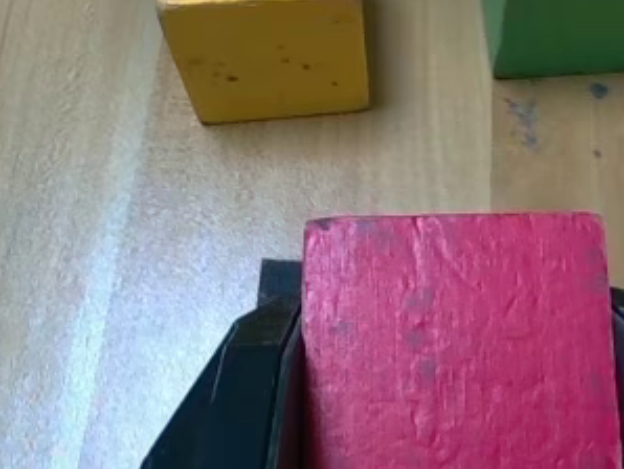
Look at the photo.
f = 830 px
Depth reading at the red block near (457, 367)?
10.4 cm
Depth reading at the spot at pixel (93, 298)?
17.7 cm
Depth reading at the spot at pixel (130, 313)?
17.5 cm
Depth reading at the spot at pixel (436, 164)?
18.5 cm
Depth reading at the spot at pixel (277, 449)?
8.7 cm
